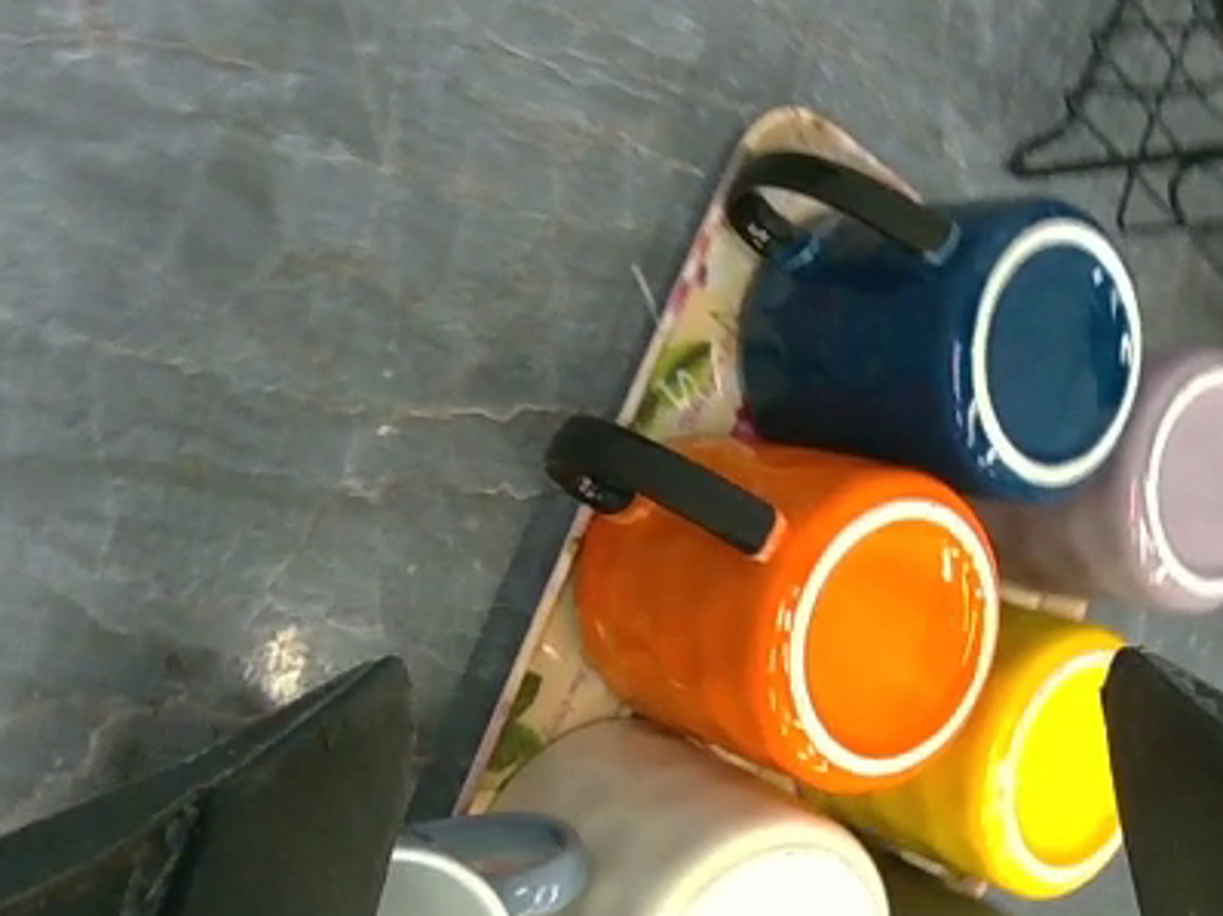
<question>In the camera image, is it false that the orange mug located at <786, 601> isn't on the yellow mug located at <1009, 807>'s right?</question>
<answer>no</answer>
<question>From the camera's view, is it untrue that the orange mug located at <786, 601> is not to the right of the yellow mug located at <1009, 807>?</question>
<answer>no</answer>
